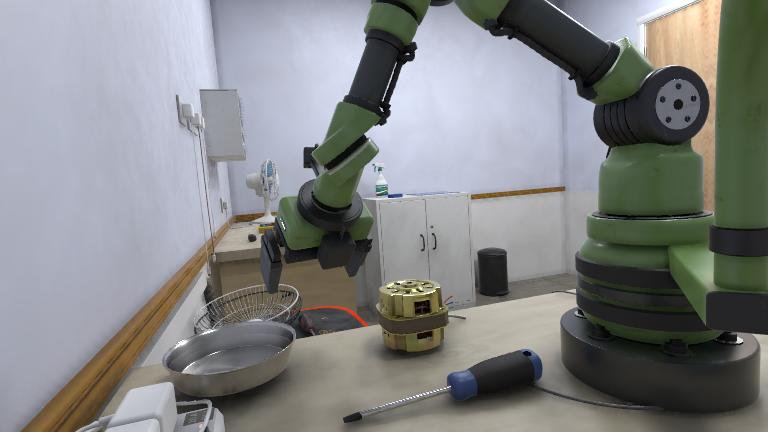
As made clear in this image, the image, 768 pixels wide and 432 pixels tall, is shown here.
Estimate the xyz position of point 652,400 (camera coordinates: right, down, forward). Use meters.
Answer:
(0.246, 0.169, 0.365)

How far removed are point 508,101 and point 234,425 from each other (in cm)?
367.3

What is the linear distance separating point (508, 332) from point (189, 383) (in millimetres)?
405

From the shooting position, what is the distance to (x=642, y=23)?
9.204 ft

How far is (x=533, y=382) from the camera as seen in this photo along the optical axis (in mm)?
425

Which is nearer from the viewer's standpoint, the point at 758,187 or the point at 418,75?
the point at 758,187

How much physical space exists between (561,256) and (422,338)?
12.385 feet

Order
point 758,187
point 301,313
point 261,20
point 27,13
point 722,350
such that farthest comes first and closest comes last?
point 261,20 → point 301,313 → point 27,13 → point 722,350 → point 758,187

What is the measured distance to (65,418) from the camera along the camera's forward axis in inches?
15.10

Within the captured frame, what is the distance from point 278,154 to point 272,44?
0.81 meters

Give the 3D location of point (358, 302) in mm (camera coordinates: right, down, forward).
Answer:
(-211, 717, 3309)

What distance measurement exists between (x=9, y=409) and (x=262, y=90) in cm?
292.6

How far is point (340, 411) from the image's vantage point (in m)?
0.40

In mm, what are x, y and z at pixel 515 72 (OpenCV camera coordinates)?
(1187, -1295, 3604)

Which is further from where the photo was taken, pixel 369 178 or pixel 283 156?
pixel 369 178

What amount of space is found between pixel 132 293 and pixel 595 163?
3.64 meters

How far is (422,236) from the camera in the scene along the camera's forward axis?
2901 mm

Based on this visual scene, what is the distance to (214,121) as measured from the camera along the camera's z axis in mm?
1802

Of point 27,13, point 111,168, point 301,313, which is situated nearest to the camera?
point 27,13

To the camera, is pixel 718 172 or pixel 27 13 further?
pixel 27 13

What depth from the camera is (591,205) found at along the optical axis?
3540 millimetres

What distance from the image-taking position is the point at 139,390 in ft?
1.09

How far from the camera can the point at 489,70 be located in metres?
3.52
